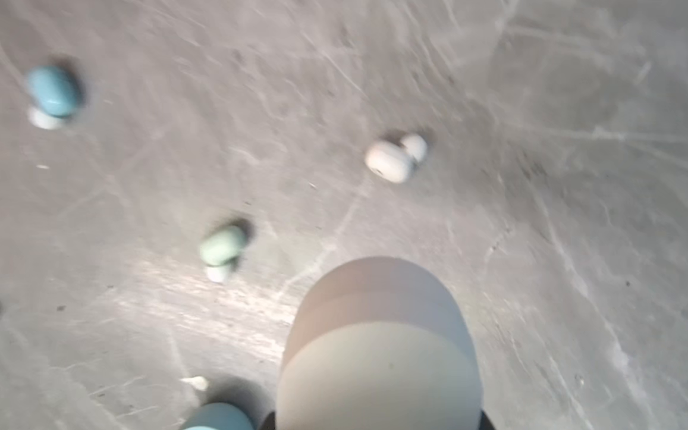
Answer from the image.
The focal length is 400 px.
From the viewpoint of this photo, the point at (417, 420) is seventy-four millimetres away.
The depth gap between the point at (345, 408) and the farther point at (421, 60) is one hundred seven millimetres.
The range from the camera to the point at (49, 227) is two hundred seventeen millimetres.
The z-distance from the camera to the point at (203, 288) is two hundred twelve millimetres.
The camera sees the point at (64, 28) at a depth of two hundred millimetres.
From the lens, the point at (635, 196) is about one hundred seventy-seven millimetres away.
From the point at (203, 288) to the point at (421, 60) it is one hundred fifty-one millimetres.
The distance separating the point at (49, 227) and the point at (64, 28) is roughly ninety-two millimetres.
